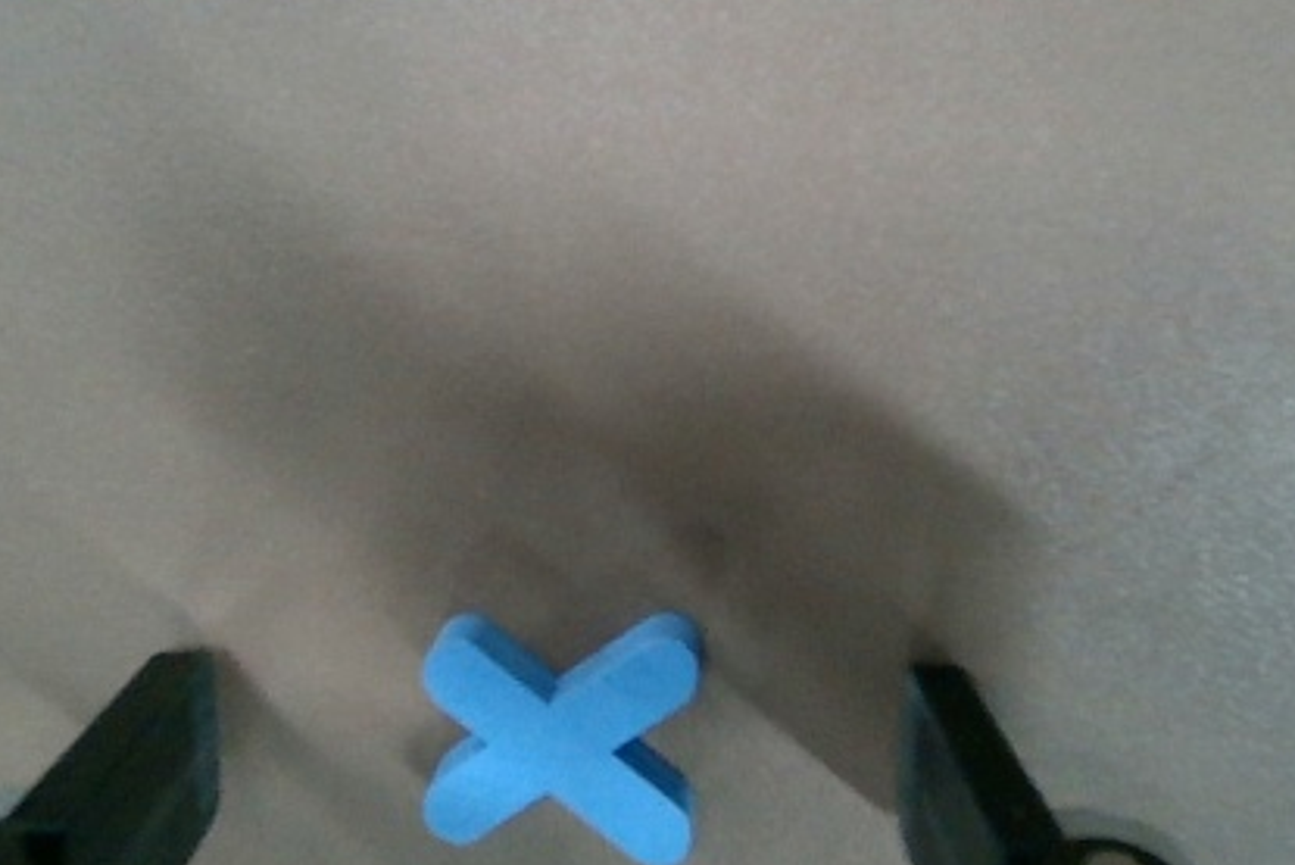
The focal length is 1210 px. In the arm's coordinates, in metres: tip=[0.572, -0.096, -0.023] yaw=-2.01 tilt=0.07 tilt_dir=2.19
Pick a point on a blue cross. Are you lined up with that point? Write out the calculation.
Blue cross: pixel (563, 735)
Where the gripper would land: (558, 723)
Gap right in the picture ≈ 0.003 m
Gap up in the picture ≈ 0.012 m
Picture right, in the arm's axes = (cos(yaw), sin(yaw)) = (cos(-2.01), sin(-2.01)) = (-0.425, -0.905)
Picture up, in the arm's axes = (-sin(yaw), cos(yaw)) = (0.905, -0.425)
Move = gap right × picture right + gap up × picture up = 0.003 × (-0.425, -0.905) + 0.012 × (0.905, -0.425) = (0.010, -0.008) m
Goal = tip + move = (0.572, -0.096) + (0.010, -0.008) = (0.582, -0.104) m
Distance to move = √(0.010² + (-0.008)²) = 0.013 m
Lined up (within 0.02 m)? 0.013 < 0.02, so yes
